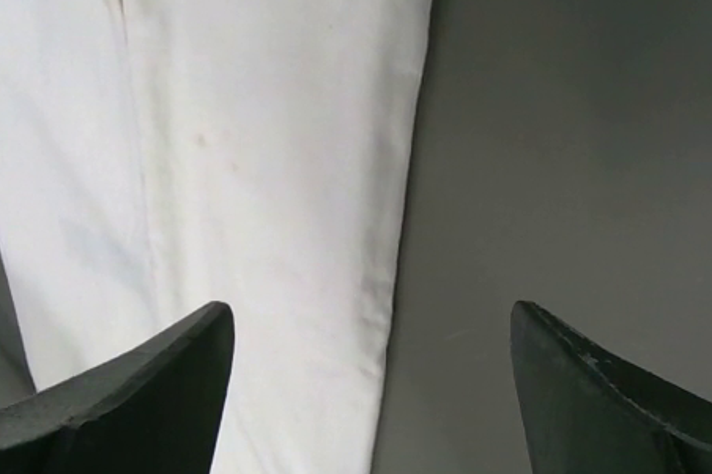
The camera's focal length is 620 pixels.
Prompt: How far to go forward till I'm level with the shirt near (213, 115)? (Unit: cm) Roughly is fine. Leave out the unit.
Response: 10

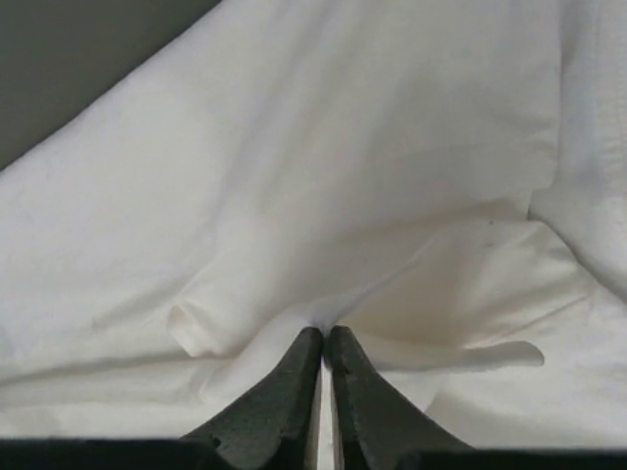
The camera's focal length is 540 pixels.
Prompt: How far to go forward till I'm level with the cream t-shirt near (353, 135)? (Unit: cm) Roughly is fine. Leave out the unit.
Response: 9

